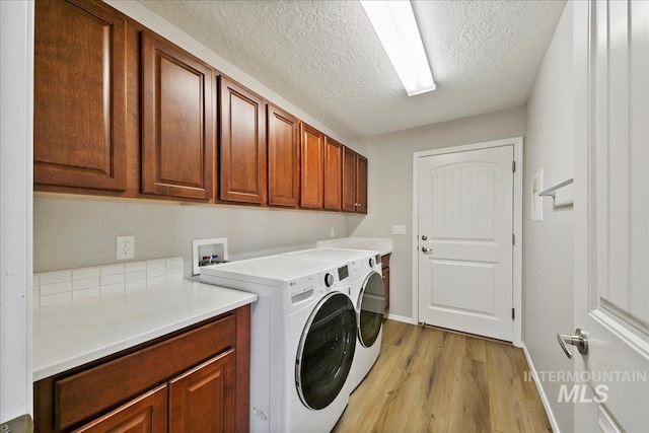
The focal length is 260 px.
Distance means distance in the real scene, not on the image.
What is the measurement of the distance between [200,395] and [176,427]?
11 cm

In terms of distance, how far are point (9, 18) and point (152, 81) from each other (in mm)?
893

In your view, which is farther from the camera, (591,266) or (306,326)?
(306,326)

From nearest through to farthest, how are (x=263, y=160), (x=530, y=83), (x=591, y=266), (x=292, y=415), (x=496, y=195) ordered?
(x=591, y=266)
(x=292, y=415)
(x=263, y=160)
(x=530, y=83)
(x=496, y=195)

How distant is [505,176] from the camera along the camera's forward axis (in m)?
2.50

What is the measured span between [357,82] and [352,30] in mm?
551

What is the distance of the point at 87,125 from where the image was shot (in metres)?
0.93

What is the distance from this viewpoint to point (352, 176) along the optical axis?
2885 millimetres

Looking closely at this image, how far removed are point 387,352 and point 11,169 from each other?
8.49 feet

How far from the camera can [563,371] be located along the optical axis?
1349 mm

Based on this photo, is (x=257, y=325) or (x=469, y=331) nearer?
(x=257, y=325)

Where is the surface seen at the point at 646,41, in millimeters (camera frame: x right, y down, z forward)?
(568, -309, 451)

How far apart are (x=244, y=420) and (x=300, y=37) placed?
202 centimetres

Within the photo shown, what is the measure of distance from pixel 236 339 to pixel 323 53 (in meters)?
1.71

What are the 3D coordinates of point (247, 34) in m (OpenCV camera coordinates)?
(-0.45, -1.06, 1.49)

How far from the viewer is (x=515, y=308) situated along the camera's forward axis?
245 centimetres

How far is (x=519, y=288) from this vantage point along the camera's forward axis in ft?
7.98

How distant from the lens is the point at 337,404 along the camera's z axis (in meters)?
1.53

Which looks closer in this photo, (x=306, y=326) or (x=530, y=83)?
(x=306, y=326)

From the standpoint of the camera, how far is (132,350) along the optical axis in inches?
32.1

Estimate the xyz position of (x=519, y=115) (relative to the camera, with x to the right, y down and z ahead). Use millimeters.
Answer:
(1861, -967, 2438)

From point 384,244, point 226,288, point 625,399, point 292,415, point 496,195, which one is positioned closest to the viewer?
point 625,399

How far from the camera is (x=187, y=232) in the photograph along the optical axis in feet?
5.27
